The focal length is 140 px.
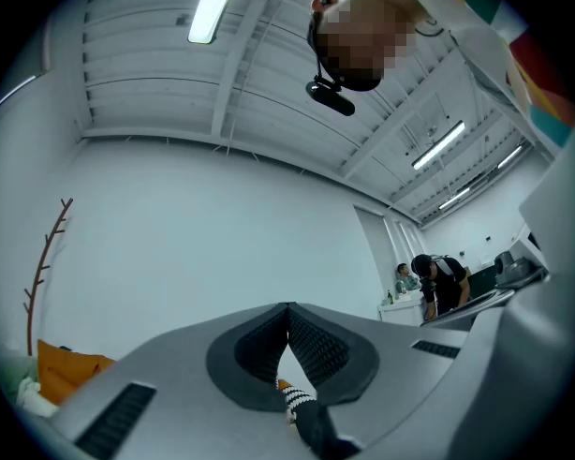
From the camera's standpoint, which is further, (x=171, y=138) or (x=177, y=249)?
(x=171, y=138)

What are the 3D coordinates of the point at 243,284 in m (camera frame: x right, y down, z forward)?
(-0.307, 0.383, 0.933)

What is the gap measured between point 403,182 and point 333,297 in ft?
9.778

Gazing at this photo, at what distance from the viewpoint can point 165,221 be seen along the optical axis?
867 mm

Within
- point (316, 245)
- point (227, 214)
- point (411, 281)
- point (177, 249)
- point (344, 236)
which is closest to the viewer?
point (177, 249)

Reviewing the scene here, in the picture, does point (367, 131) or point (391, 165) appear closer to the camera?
point (367, 131)

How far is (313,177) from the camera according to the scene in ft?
6.601

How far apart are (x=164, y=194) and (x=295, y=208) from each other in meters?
1.258

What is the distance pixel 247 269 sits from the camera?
3.274ft

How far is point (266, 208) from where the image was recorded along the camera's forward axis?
1.349m

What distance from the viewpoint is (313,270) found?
48.95 inches

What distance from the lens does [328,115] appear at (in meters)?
1.380

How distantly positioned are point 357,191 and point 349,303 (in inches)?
82.32

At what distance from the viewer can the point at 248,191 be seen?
135.6 centimetres

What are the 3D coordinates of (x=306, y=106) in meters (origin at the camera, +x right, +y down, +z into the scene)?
(0.212, -1.370, 1.273)

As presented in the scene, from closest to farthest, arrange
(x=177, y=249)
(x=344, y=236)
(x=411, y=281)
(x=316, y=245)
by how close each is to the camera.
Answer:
(x=177, y=249) → (x=316, y=245) → (x=344, y=236) → (x=411, y=281)

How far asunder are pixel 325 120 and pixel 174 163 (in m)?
1.737

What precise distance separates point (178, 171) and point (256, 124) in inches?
38.80

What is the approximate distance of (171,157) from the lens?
3.716ft

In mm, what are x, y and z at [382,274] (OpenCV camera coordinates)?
(1573, 738, 2022)

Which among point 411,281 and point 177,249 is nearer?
point 177,249

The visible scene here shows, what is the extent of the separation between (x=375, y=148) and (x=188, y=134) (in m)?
2.314

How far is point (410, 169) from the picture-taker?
85.46 inches
